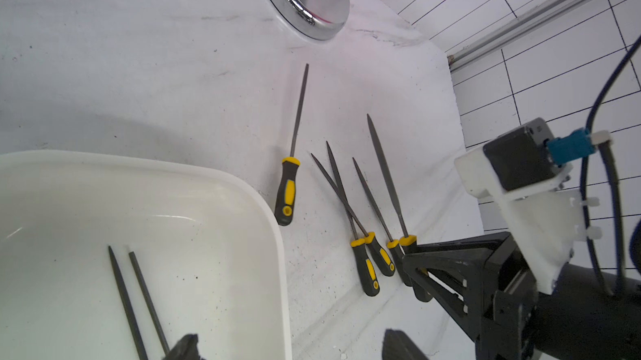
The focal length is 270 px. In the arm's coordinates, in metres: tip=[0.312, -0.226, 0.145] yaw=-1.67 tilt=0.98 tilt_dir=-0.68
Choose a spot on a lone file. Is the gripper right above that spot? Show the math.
Lone file: at (291, 163)
Spot straight below the gripper: (165, 309)
Offset right in the picture ~ 0.108 m
Offset up in the picture ~ 0.125 m
Picture right, in the arm's axes = (cos(yaw), sin(yaw)) = (cos(-1.67), sin(-1.67)) = (-0.099, -0.995)
Picture up, in the arm's axes = (-sin(yaw), cos(yaw)) = (0.995, -0.099)
Move = offset right * picture right + offset up * picture up = 0.108 * (-0.099, -0.995) + 0.125 * (0.995, -0.099) = (0.114, -0.120) m
Goal = tip + move = (0.312, -0.226) + (0.114, -0.120) = (0.426, -0.346) m
Distance to move = sqrt(0.114**2 + (-0.120)**2) = 0.166 m
Lined up (within 0.02 m)? 0.166 >= 0.02, so no
